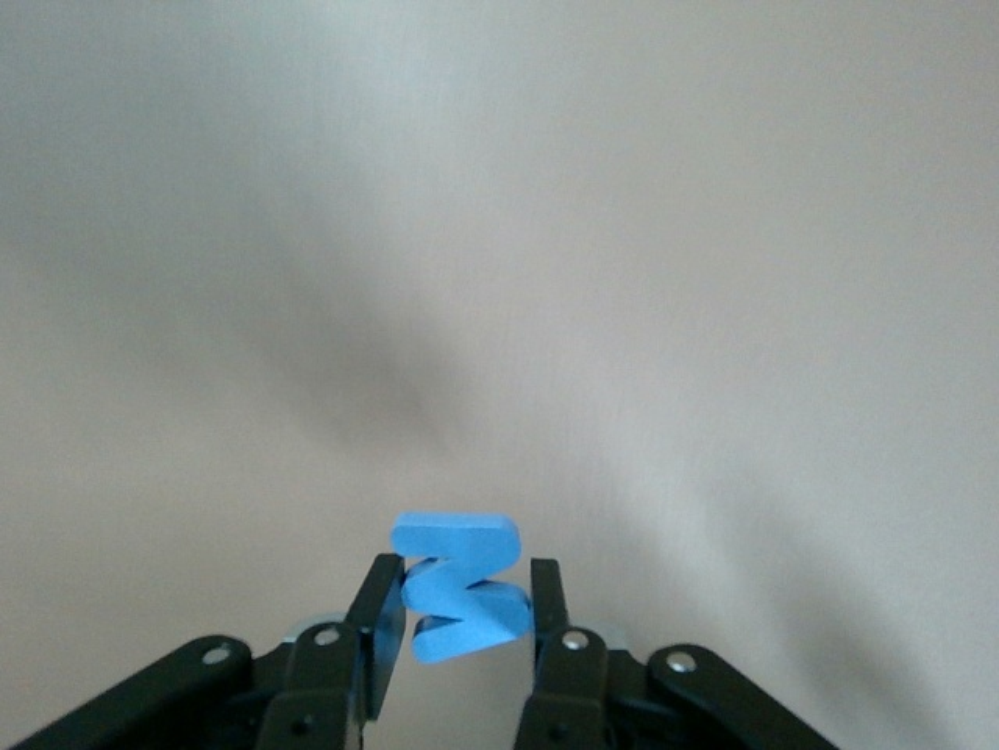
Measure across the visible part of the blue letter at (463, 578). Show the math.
Physical size ≈ 3.5 cm
Edges: (450, 512), (477, 650)
Apparent size = √((477 − 450)² + (650 − 512)²) = 141 px
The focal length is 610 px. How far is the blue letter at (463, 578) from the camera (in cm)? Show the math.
Distance = focal length × physical size / apparent size = 610 × 3.5 / 141 = 15.1 cm
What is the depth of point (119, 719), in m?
0.092
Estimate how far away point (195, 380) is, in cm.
24.7
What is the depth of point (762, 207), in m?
0.252
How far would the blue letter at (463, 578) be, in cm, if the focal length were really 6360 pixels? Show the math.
Distance = focal length × physical size / apparent size = 6360 × 3.5 / 141 = 157.9 cm
